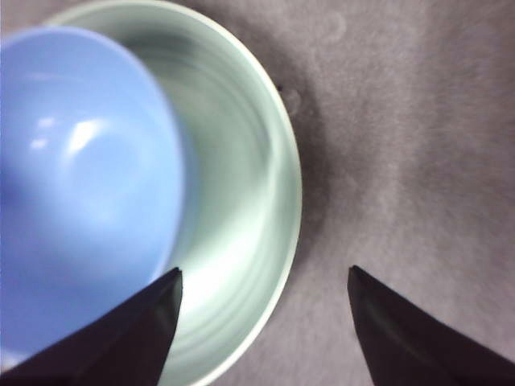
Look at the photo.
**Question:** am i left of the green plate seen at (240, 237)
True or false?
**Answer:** False.

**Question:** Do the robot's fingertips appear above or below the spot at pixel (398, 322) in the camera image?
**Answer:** Above.

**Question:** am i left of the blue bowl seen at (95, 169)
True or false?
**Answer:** False.

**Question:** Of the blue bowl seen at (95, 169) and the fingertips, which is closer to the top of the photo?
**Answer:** The blue bowl seen at (95, 169).

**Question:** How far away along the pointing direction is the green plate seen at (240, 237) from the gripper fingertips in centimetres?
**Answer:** 5.9

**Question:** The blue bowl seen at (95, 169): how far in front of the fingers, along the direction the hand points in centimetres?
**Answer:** 9.7

